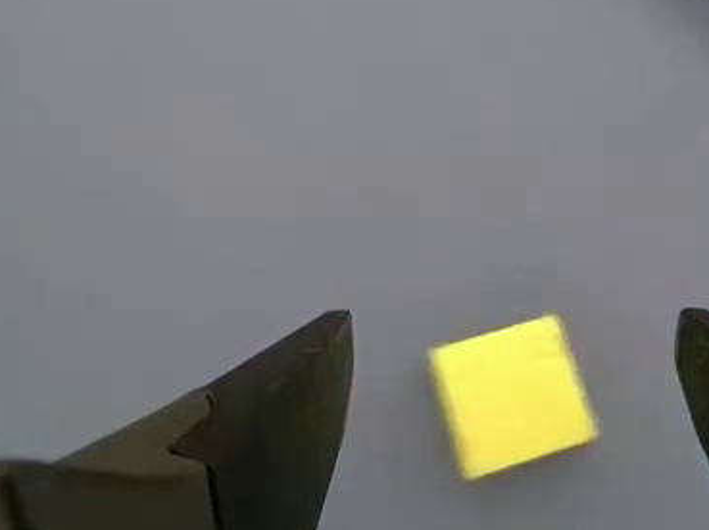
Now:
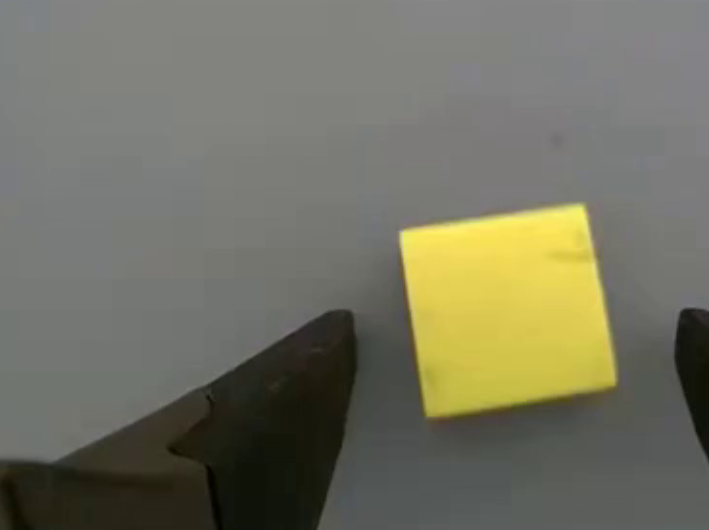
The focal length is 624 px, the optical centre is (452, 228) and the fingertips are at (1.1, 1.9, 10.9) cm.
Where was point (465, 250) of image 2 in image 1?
[476, 355]
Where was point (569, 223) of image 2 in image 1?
[546, 330]
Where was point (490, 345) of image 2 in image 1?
[502, 420]
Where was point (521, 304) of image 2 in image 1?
[520, 389]
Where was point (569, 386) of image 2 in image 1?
[562, 442]
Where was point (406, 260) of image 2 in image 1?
[437, 367]
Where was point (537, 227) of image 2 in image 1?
[524, 334]
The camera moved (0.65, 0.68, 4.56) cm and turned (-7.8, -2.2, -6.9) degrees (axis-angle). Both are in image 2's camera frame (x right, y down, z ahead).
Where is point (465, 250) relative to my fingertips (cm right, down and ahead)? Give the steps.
Match in image 1: (476, 355)
Lens distortion: small
With the camera's turn undone = (476, 355) rotated by (7.8, 2.2, 6.9) degrees = (489, 272)
Shift in x = 489 - 465 = 24 px
Pixels from centre = 489 - 452 = 37 px
Depth = (focal length * move right - pixels from centre * move ahead) / shift = (624 * 0.65 - 37 * 4.56) / 24 = (405.6 - 168.72) / 24 = 236.88 / 24 = 9.9 cm
Right of the camera = (x - centre x) * depth / focal length = (465 - 452) * 9.9 / 624 = 0.2 cm
Down from the camera = (y - centre y) * depth / focal length = (250 - 228) * 9.9 / 624 = 0.3 cm
Offset = (right, down, depth) - fingertips = (0.2, 0.3, 9.9) - (1.1, 1.9, 10.9) = (-0.9, -1.6, -1.0) cm
Between the fingers? maybe
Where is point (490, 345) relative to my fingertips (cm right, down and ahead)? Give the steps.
Match in image 1: (502, 420)
Lens distortion: small
With the camera's turn undone = (502, 420) rotated by (7.8, 2.2, 6.9) degrees = (506, 337)
Shift in x = 506 - 490 = 16 px
Pixels from centre = 506 - 452 = 54 px
Depth = (focal length * move right - pixels from centre * move ahead) / shift = (624 * 0.65 - 54 * 4.56) / 16 = (405.6 - 246.24) / 16 = 159.36 / 16 = 10.0 cm
Right of the camera = (x - centre x) * depth / focal length = (490 - 452) * 10.0 / 624 = 0.6 cm
Down from the camera = (y - centre y) * depth / focal length = (345 - 228) * 10.0 / 624 = 1.9 cm
Offset = (right, down, depth) - fingertips = (0.6, 1.9, 10.0) - (1.1, 1.9, 10.9) = (-0.5, 0.0, -0.9) cm
Between the fingers? yes
